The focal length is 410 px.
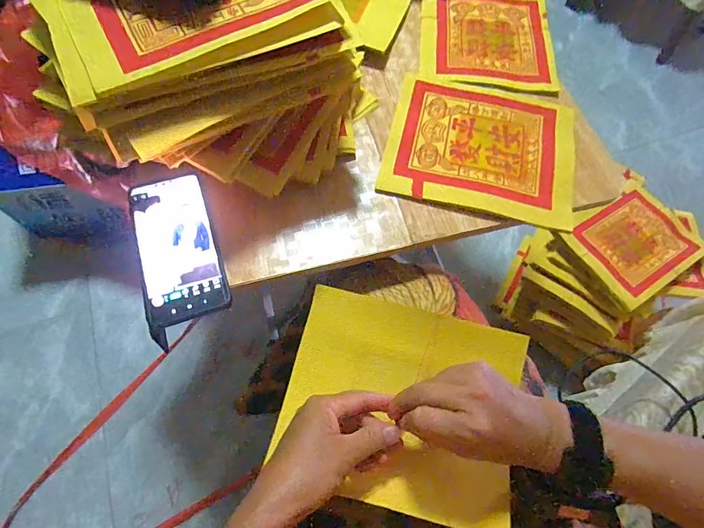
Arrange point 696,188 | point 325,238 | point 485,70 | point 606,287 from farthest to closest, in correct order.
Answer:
point 696,188 > point 606,287 > point 485,70 > point 325,238

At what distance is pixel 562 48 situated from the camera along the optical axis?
4.468ft

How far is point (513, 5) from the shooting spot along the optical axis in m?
0.596

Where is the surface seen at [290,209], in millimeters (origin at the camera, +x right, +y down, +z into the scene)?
(-67, -59, 439)

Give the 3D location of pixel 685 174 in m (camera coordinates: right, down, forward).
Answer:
(0.969, -0.260, 1.182)

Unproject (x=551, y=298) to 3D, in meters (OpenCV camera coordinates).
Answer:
(0.385, 0.067, 0.783)

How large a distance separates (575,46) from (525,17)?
0.979 meters

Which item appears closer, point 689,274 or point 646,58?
point 689,274

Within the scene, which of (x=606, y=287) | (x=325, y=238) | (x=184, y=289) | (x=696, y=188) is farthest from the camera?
(x=696, y=188)

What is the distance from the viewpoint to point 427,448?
37.6cm

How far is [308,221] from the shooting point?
44.6 cm

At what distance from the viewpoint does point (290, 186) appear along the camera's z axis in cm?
43.6

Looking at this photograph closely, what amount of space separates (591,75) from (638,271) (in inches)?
34.03

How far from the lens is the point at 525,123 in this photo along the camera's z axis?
49.1 cm

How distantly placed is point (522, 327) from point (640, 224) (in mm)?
304

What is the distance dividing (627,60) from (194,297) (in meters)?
1.542

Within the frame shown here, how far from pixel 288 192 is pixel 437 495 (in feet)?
1.067

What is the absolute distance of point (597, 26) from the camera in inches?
53.66

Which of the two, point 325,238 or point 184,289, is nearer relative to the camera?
point 184,289

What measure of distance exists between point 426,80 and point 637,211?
52.5 cm

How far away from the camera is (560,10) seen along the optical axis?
1.395 meters

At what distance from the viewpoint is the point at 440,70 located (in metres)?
0.528
